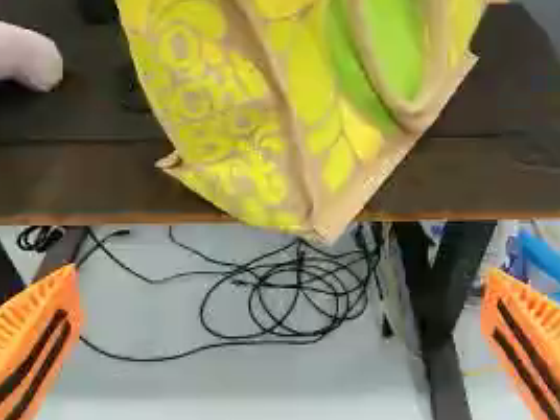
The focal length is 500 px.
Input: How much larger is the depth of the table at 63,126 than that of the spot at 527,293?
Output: 42.4 cm
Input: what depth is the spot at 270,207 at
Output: 45.5 cm
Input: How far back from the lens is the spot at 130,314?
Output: 115.6 cm
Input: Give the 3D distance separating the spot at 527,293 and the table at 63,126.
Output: 55.4 cm
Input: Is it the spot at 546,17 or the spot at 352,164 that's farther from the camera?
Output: The spot at 546,17
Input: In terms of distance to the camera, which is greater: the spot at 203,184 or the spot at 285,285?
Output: The spot at 285,285
